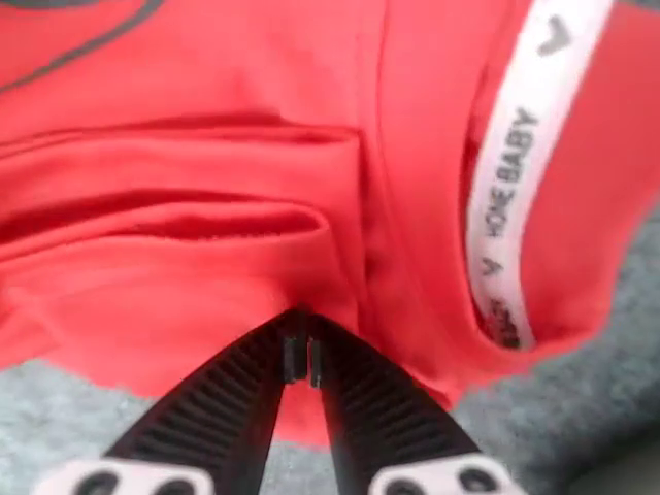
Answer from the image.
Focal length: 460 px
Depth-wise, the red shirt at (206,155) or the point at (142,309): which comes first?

The red shirt at (206,155).

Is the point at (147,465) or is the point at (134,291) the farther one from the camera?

The point at (134,291).

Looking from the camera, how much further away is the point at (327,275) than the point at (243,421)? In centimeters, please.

Roughly 3.0 cm.

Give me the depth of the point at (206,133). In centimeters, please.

Roughly 10.5 cm.

